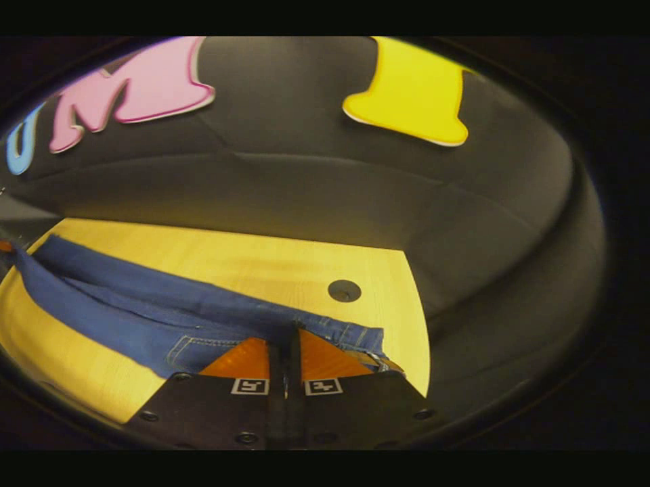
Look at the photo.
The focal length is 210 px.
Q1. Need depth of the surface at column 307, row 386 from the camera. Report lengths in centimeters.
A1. ~6.7 cm

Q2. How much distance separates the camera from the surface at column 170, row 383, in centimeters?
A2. ~4.6 cm

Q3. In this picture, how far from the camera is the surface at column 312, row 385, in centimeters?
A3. ~6.8 cm

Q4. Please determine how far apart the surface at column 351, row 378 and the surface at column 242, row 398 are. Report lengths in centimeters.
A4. ~5.0 cm

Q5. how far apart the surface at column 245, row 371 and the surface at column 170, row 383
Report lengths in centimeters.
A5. ~4.0 cm

